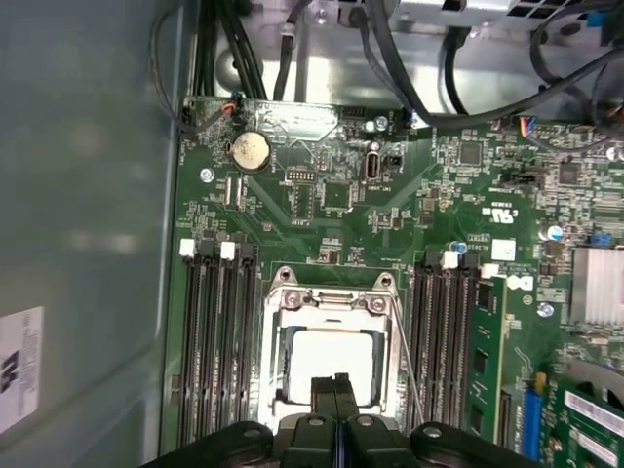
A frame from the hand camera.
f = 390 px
I'm trying to tell which is farther from the camera, the surface at [145, 138] or the socket at [388, 359].
=> socket at [388, 359]
Please report the distance between the lens and the surface at [457, 154]. In cm, please. Round it.
=> 22
Judging by depth only, is the surface at [496, 318] nearer to the viewer than the surface at [532, 16]? Return a boolean.
=> True
What's the z-distance of the cpu cover at [275, 327] from the camera (cm)? Round it.
=> 21
How far is the surface at [74, 264] from me, looking through this camera (cm)? Round it.
=> 12
What is the depth value of the surface at [160, 309] (cm)? Round it.
=> 20
Tell me the distance from the viewpoint to the surface at [552, 285]. In cm, please. Round it.
=> 22
